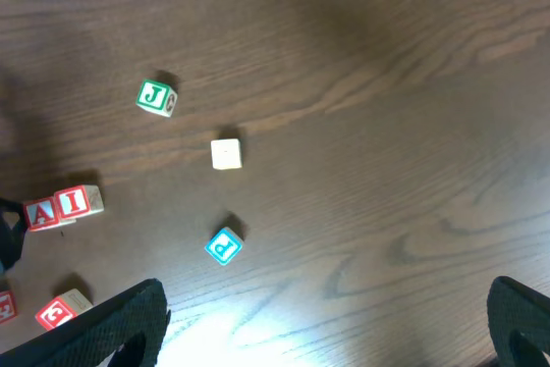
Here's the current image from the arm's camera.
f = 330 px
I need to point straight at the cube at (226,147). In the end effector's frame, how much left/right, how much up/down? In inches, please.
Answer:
left 4.3 in, down 1.9 in
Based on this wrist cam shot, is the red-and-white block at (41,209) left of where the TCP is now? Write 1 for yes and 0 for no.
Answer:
1
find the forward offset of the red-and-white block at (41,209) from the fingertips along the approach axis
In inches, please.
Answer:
about 8.8 in
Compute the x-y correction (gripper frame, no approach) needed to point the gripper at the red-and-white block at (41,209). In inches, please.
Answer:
left 11.6 in, down 3.8 in
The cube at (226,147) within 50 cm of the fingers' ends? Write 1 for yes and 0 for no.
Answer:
1
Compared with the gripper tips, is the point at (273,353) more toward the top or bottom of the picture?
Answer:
bottom
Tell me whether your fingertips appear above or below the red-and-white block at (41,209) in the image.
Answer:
below
